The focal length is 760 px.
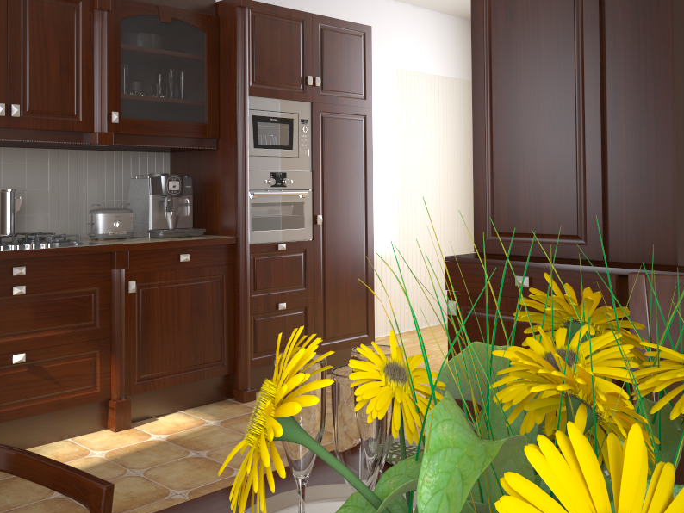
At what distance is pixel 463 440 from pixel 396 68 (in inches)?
214

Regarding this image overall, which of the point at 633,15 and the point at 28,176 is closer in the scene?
the point at 633,15

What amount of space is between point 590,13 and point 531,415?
2.44 m

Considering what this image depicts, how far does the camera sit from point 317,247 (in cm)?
424

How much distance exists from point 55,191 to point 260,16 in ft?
4.49

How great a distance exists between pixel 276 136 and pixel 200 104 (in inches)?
18.0

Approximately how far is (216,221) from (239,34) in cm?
96

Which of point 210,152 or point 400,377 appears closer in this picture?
point 400,377

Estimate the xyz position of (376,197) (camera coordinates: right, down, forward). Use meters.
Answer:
(0.24, -0.42, 5.45)

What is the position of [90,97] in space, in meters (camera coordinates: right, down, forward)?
(-1.13, -0.71, 3.32)

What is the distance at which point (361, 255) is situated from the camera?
4.51 m

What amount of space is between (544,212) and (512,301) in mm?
342

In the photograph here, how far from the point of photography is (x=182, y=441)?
3.25m

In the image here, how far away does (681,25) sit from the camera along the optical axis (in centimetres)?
240

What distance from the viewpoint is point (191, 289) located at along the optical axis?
3.64 metres

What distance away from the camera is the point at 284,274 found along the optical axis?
4.07 m

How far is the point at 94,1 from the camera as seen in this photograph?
129 inches

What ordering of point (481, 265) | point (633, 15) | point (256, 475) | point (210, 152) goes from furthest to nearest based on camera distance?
point (210, 152), point (481, 265), point (633, 15), point (256, 475)

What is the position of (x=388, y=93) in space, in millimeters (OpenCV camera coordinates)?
(338, -1189, 5487)

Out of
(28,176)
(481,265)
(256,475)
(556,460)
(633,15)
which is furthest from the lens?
(28,176)

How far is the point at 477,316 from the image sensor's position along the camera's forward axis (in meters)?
2.72

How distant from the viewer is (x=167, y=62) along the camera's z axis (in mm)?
3596

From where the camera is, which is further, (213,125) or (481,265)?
(213,125)
